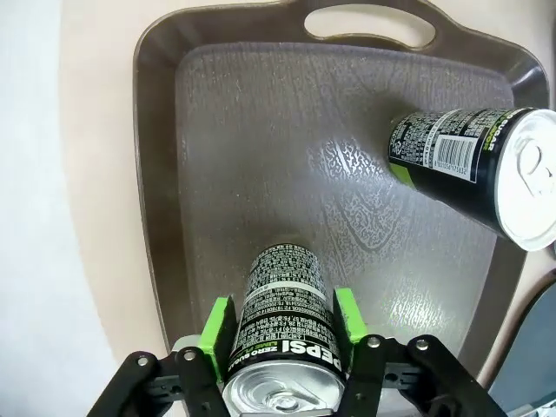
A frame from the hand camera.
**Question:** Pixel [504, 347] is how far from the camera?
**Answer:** 0.259 m

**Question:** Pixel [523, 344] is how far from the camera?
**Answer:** 0.255 m

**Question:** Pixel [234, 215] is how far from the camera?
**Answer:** 0.212 m

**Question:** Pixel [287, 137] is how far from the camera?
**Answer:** 0.196 m

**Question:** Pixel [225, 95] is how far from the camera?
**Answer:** 0.189 m

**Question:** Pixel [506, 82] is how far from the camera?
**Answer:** 0.178 m

